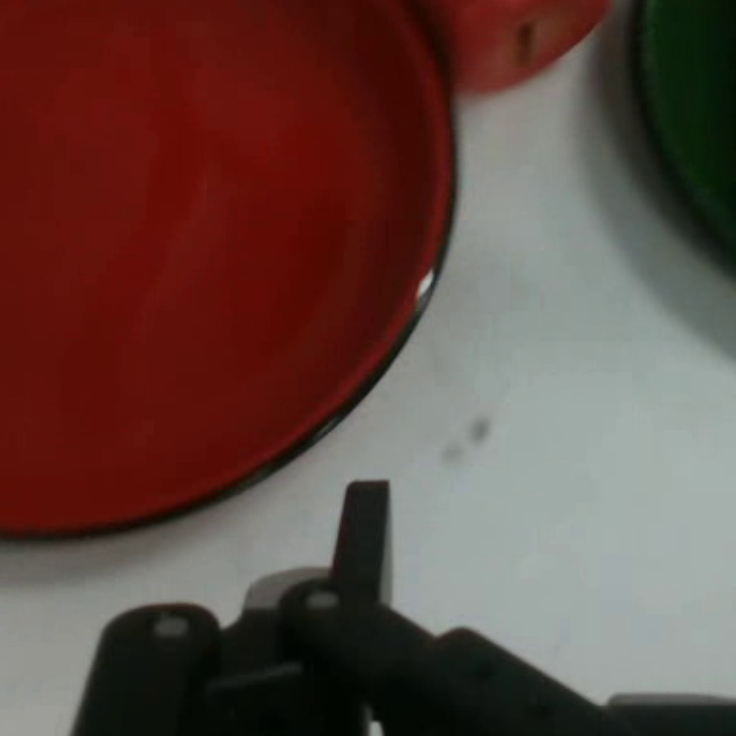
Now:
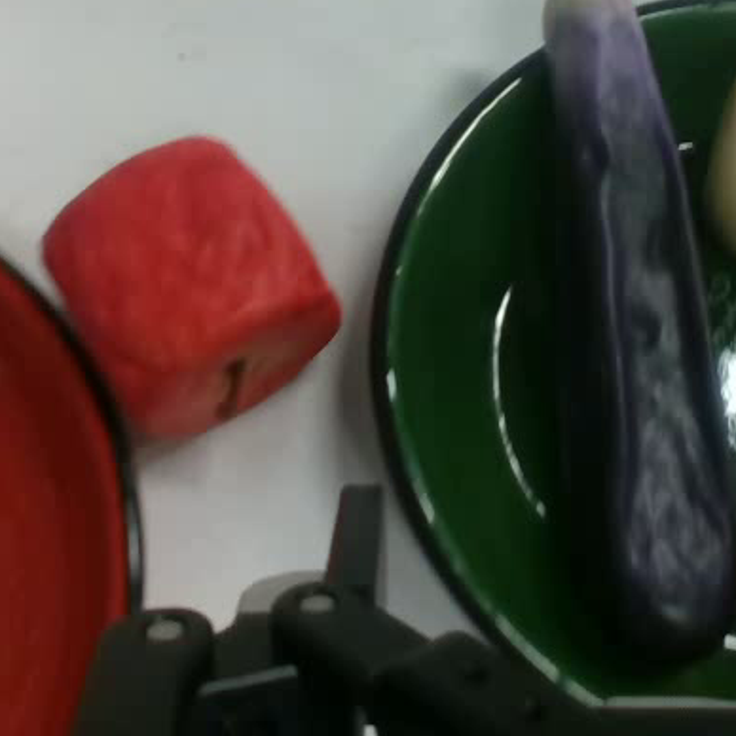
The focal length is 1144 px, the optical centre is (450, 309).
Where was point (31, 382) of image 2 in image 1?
[368, 36]
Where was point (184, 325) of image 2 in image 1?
out of view
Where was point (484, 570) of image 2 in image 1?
[713, 189]
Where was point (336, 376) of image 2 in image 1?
[583, 73]
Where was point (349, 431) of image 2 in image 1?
[593, 113]
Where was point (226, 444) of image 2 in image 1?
[498, 113]
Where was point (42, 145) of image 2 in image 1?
out of view
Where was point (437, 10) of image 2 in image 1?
out of view
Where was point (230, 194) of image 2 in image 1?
out of view
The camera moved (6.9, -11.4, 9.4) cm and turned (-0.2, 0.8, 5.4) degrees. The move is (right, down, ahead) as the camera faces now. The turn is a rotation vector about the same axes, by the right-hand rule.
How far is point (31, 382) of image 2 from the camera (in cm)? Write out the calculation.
Match in image 1: (368, 36)
Lens distortion: small
With the camera's turn undone = (368, 36) rotated by (0.2, -0.8, -5.4) degrees = (326, 41)
Parallax in y = 41 - 382 = -341 px
Pixels from centre = 41 - 309 = -268 px
Depth = (focal length * move down - pixels from centre * move ahead) / parallax = (1144 * (-11.4) - (-268) * 9.4) / (-341) = (-13041.6 - (-2519.2)) / (-341) = -10522.4 / (-341) = 30.9 cm
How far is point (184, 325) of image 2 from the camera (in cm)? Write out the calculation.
Match in image 1: out of view, so can't triangulate
Depth ≈ 27.6 cm
